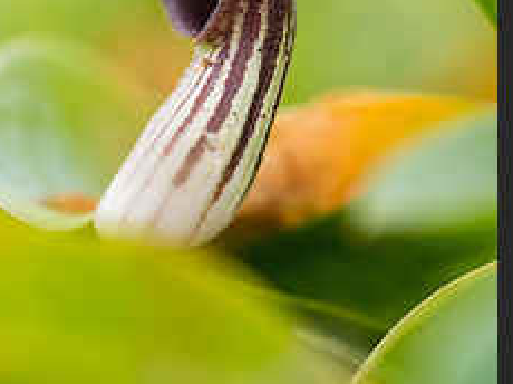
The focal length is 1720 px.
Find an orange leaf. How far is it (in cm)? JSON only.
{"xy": [333, 152], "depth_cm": 19.2}
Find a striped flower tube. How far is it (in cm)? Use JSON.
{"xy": [224, 32], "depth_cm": 15.6}
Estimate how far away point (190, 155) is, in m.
0.153
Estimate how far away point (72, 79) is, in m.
0.204
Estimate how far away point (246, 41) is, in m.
0.154
